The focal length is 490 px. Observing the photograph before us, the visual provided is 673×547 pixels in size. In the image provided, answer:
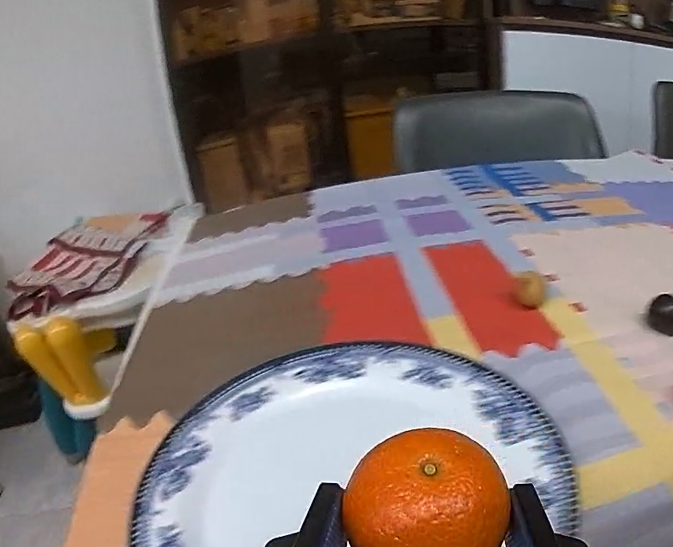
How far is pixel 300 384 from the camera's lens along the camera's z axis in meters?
0.286

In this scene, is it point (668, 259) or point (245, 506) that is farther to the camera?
point (668, 259)

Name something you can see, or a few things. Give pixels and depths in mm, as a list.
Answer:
- bench [242,327]: 378 mm

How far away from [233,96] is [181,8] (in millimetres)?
322

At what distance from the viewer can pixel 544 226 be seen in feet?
1.519

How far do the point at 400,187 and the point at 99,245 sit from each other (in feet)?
3.480

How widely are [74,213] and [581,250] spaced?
164.1 centimetres

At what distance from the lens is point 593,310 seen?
1.047ft

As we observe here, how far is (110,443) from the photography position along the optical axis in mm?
277

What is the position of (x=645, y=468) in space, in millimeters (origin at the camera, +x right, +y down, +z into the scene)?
(153, 93, 190)

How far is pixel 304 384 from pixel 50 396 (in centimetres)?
124.4

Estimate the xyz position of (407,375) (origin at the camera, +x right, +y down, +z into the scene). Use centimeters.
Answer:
(4.1, 5.9, 27.7)

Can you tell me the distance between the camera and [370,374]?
0.284 metres

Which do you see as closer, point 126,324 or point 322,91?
point 126,324

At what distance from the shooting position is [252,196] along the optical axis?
139.3 centimetres

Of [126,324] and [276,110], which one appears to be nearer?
[126,324]

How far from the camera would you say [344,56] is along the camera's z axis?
1203 mm

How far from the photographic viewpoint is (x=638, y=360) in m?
0.263
